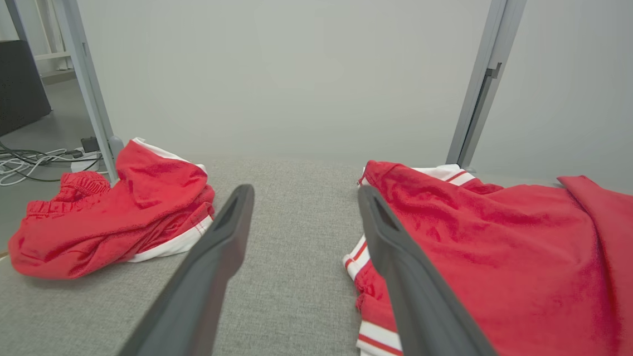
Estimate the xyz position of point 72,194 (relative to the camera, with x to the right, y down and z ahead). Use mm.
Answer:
(-276, 18, 298)

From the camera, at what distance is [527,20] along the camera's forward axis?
1.788ft

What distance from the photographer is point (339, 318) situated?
0.202 meters

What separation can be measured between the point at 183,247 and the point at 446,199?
27.7cm

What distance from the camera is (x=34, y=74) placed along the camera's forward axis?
1.443 meters

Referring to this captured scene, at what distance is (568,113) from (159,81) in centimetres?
102.7

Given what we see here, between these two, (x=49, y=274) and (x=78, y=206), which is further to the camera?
(x=78, y=206)

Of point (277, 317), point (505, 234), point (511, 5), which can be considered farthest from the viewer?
point (511, 5)

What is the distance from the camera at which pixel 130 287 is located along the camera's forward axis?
222mm

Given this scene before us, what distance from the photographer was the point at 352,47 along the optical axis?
24.26 inches

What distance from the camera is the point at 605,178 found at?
2.230ft

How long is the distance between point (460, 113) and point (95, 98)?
1027mm

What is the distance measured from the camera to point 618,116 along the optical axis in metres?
0.605

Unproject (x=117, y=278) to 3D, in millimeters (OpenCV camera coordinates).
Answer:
(-171, 87, 229)

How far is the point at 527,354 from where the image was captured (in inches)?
7.04

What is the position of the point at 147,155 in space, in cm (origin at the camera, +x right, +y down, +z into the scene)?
(-17.9, -2.4, 28.5)

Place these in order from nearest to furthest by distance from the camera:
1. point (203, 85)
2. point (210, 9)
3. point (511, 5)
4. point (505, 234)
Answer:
point (505, 234), point (511, 5), point (210, 9), point (203, 85)

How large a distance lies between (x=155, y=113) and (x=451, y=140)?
2.673 feet

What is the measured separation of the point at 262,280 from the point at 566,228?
12.76 inches

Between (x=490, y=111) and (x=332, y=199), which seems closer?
(x=332, y=199)

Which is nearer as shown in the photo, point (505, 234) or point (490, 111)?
point (505, 234)

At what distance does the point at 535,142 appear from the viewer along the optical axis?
0.667 metres

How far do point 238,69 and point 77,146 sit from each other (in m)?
1.118
